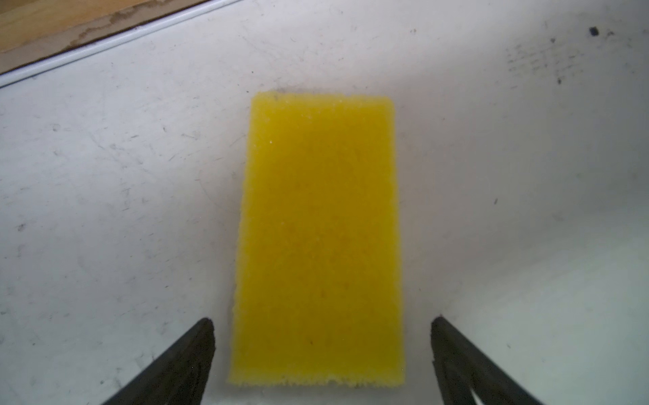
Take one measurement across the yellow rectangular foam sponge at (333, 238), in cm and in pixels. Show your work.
True span ≈ 8.1 cm
Edge pixels: (238, 238), (398, 239)
Span in the image = √((398 − 238)² + (239 − 238)²) = 160 px
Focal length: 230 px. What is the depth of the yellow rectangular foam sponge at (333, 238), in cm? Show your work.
Distance from the camera = focal length × true span ÷ span in the image = 230 × 8.1 ÷ 160 = 11.6 cm
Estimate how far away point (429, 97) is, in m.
0.130
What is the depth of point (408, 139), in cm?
12.5
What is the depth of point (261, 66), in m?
0.130
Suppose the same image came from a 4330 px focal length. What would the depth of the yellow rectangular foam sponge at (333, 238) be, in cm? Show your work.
Distance from the camera = focal length × true span ÷ span in the image = 4330 × 8.1 ÷ 160 = 219.2 cm
